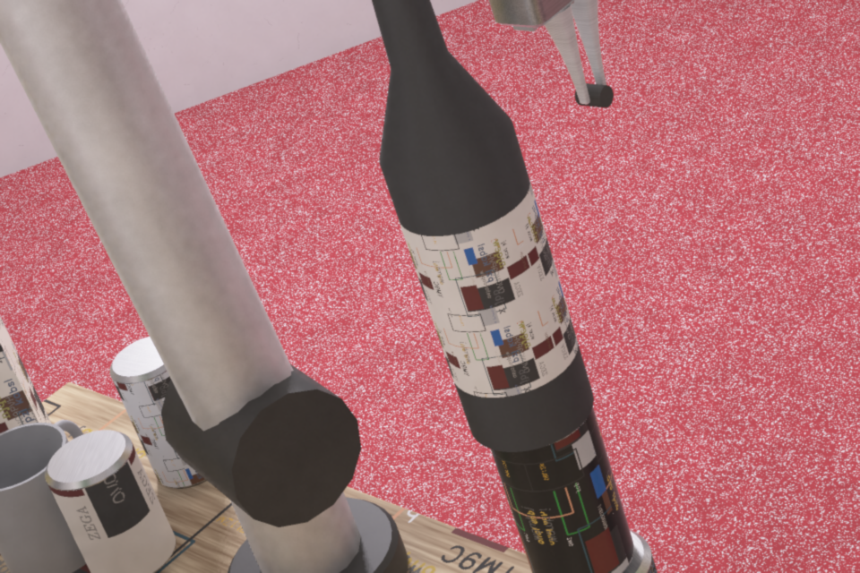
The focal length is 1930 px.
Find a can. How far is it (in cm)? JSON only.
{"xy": [110, 504], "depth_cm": 152.3}
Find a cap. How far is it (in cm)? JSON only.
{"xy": [597, 96], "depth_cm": 148.0}
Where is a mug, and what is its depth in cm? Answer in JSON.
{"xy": [33, 501], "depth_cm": 156.4}
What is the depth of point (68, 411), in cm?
182.4
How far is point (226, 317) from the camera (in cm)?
132.3
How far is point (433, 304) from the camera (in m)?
1.08
